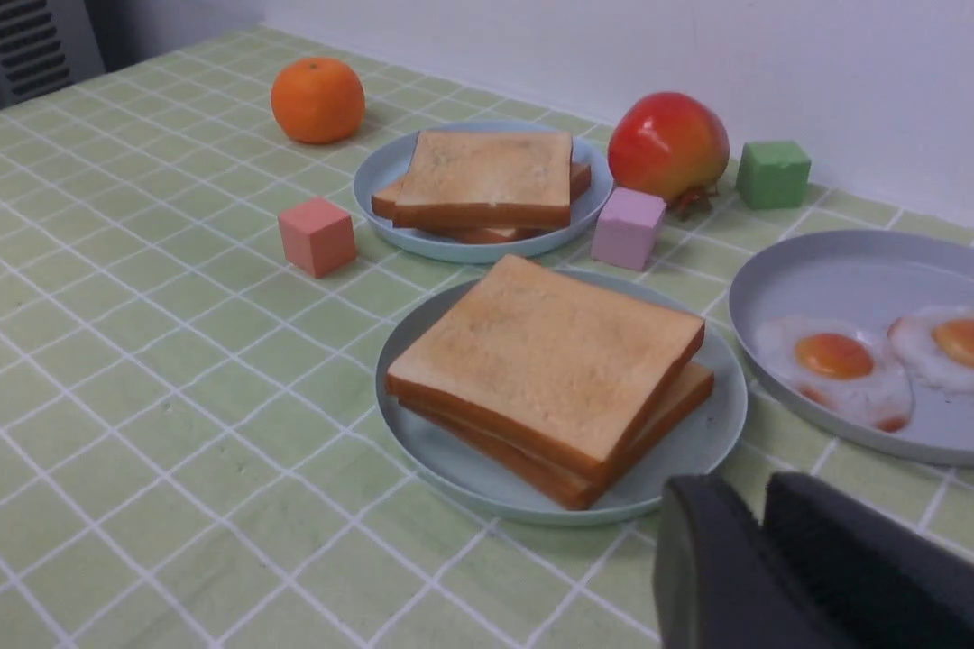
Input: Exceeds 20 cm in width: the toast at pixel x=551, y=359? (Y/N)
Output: N
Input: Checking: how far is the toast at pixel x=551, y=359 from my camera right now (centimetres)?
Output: Close to 39.1 cm.
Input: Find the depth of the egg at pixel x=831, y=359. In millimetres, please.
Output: 427 mm.
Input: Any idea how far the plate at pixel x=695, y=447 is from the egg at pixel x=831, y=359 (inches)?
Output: roughly 3.8 in
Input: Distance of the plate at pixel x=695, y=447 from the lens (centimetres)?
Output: About 39.6 cm.
